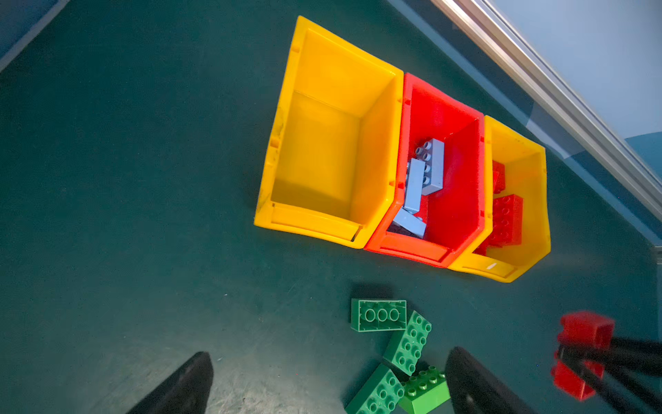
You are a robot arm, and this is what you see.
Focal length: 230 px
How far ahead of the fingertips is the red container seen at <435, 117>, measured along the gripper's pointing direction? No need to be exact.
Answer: 25cm
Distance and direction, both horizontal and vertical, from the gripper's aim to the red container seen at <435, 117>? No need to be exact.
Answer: 14cm right and 6cm up
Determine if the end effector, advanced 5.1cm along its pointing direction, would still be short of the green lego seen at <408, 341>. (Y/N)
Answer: Y
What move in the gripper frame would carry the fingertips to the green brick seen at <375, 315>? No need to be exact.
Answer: 6cm right, 12cm down and 13cm forward
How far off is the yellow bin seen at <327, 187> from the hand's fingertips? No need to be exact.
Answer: 21cm
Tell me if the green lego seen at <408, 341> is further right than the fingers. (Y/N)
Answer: Y
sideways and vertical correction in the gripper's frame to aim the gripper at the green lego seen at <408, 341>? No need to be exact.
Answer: 10cm right and 15cm down
